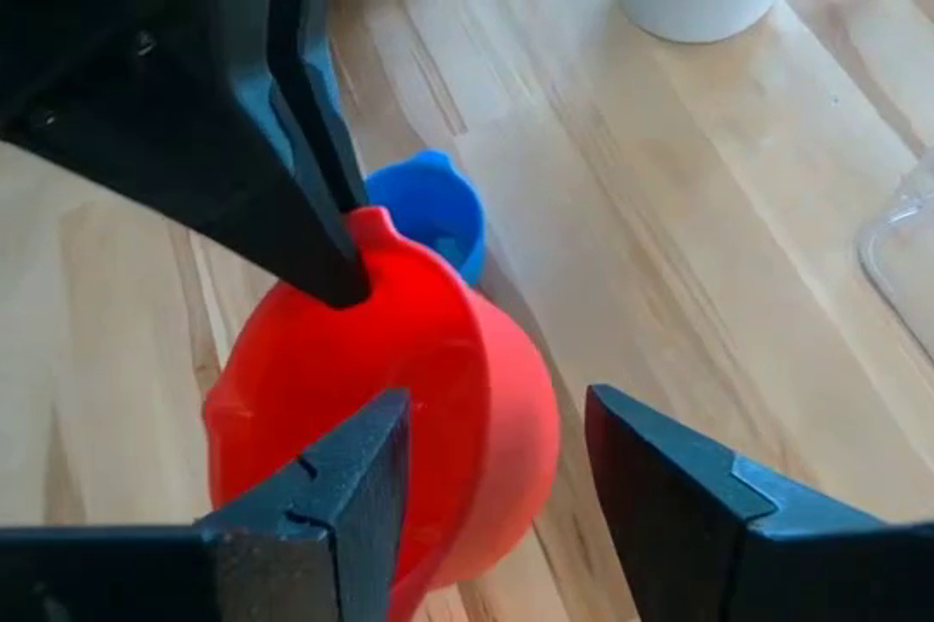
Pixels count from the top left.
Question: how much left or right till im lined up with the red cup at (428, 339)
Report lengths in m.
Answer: It comes to 0.016 m left.

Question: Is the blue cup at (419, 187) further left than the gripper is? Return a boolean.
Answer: True

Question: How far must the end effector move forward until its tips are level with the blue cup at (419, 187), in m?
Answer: Around 0.211 m to go.

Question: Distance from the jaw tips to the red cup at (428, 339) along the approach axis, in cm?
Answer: 2.1 cm ahead.

